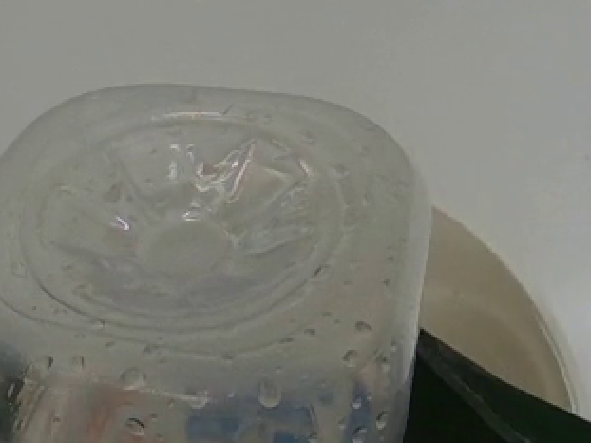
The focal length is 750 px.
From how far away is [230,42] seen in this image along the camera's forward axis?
1.898 feet

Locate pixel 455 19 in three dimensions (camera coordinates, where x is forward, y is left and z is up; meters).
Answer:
(0.521, -0.107, 0.136)

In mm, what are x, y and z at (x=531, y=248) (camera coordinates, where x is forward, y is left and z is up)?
(475, -143, -17)

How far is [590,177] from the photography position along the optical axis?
47.2 centimetres

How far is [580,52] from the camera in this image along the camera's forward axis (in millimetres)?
489

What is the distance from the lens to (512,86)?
499 millimetres

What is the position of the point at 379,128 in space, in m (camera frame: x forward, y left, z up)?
(0.518, -0.055, 0.063)

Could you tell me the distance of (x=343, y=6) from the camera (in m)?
0.55

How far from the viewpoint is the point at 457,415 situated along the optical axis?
0.11 m

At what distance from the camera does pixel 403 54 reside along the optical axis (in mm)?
529

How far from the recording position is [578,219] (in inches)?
18.48

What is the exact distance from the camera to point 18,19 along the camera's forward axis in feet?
2.17
